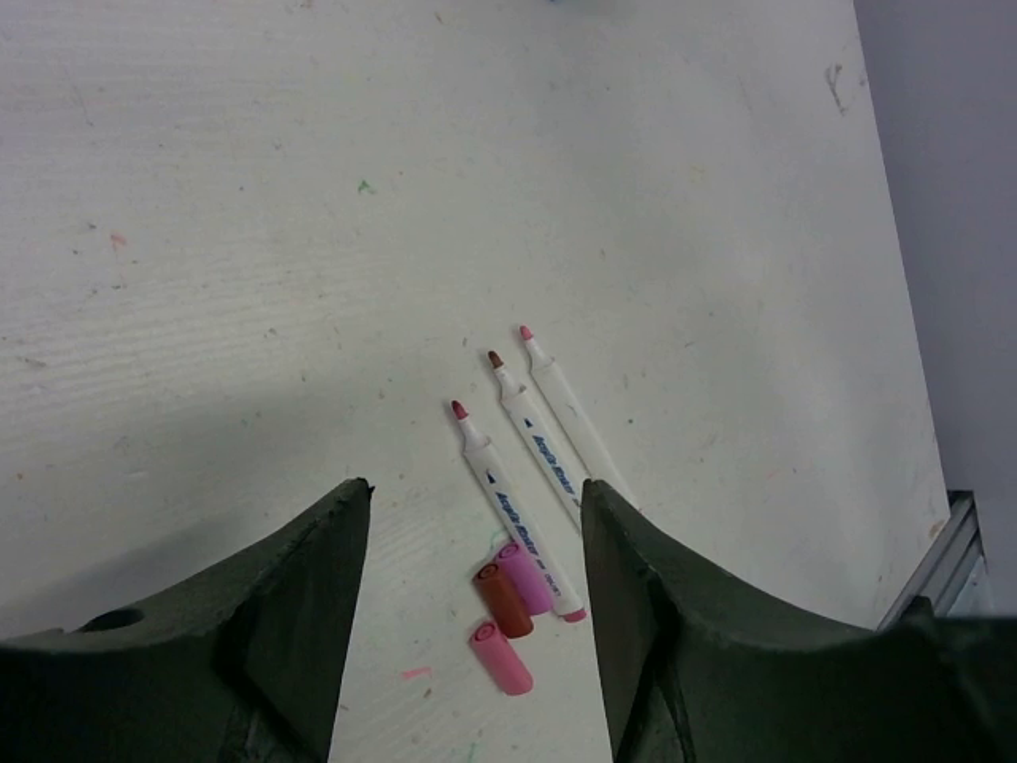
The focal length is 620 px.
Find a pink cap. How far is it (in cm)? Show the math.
Position in the image: (488, 642)
Endpoints: (477, 628), (523, 693)
Apparent span = √((523 − 477)² + (693 − 628)²) = 80 px
Physical span ≈ 3.3 cm
Depth = focal length × physical span / apparent span = 620 × 3.3 / 80 = 25.6 cm
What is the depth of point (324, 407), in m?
0.21
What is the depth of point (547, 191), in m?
0.29
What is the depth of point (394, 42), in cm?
24.2
